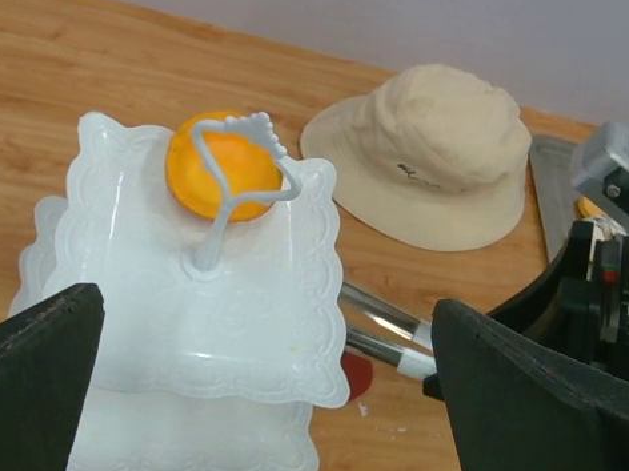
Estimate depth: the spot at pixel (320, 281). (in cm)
30.8
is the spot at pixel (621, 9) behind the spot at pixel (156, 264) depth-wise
yep
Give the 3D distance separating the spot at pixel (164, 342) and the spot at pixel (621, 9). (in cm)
72.2
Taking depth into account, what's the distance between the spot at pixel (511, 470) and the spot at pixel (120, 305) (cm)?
20.4
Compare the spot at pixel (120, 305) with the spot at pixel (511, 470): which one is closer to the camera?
spot at pixel (511, 470)
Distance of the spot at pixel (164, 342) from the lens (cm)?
26.2
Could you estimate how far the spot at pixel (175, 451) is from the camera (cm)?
35.6
